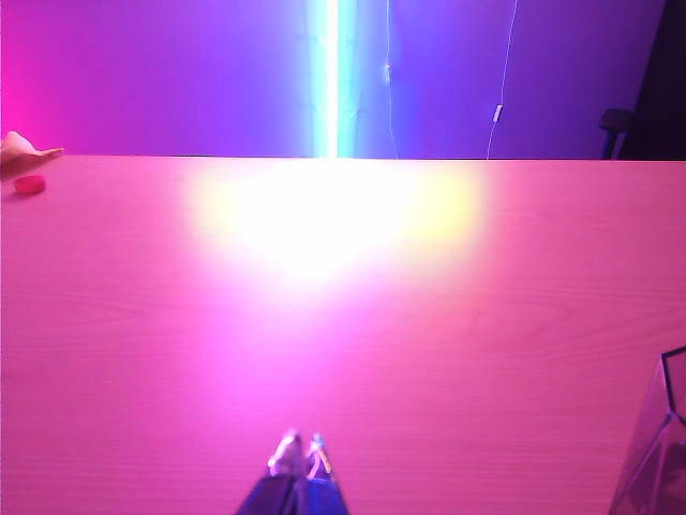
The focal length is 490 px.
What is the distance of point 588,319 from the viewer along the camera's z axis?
38.4 cm

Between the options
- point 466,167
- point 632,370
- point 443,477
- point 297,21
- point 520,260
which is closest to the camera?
point 443,477

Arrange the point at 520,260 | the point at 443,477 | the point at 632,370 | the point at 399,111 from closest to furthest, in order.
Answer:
the point at 443,477 < the point at 632,370 < the point at 520,260 < the point at 399,111

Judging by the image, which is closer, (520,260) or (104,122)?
(520,260)

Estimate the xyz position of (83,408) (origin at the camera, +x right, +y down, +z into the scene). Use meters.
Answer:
(-0.164, 0.091, 0.299)

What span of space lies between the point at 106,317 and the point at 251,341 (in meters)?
0.120

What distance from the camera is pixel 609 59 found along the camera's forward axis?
1.795 meters

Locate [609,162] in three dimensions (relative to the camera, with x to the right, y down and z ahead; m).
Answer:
(0.378, -0.142, 0.720)

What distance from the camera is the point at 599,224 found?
0.536 metres

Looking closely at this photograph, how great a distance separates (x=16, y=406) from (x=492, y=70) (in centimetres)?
189.8

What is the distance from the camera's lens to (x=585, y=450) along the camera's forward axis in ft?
0.904

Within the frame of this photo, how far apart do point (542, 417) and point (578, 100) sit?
1893 millimetres

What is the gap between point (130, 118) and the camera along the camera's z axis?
1.875 metres

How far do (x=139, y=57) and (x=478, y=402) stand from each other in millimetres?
1864

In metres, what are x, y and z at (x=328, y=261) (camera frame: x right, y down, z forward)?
(-0.022, 0.002, 0.460)

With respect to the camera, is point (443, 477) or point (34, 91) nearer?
point (443, 477)

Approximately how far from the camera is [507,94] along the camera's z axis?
1892 mm

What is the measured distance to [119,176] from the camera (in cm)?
64.6

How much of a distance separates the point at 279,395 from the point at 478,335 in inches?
6.04

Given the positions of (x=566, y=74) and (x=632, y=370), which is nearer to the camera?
(x=632, y=370)

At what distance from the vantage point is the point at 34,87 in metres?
1.840

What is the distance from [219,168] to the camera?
2.224 ft

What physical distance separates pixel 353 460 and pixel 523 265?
0.878 ft
